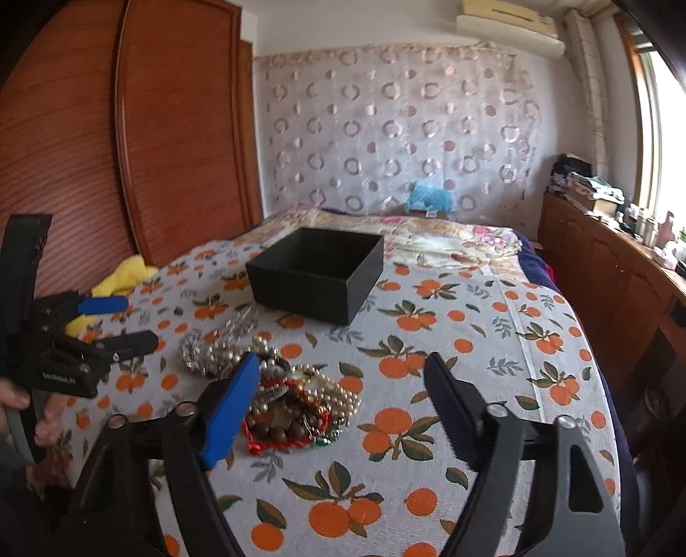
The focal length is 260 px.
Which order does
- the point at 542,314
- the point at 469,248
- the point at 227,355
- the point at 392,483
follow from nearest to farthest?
the point at 392,483, the point at 227,355, the point at 542,314, the point at 469,248

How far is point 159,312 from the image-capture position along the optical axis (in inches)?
12.21

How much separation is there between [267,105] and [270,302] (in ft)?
7.693

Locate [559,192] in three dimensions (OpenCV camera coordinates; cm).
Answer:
(165.9, -73.6, 139.8)

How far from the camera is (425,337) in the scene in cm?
25.7

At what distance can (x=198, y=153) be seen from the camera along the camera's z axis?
0.963 m

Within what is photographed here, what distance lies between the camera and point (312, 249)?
0.387 metres

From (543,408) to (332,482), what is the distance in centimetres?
18.6

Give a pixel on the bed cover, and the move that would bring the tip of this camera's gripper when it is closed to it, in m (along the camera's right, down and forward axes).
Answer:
[471, 342], offset (0.132, 0.018, 0.114)

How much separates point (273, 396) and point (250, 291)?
19.5 cm

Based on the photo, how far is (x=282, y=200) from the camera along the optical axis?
91.84 inches

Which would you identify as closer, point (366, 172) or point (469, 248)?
point (469, 248)

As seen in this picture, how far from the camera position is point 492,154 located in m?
1.593

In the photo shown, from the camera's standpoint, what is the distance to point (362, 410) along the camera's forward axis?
191 mm

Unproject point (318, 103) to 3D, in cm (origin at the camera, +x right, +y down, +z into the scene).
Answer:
(-19.1, -152.6, 178.2)

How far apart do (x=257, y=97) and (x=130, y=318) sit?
2.402 meters

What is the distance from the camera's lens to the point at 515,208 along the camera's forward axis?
171.9 cm

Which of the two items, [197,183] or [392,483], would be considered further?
[197,183]
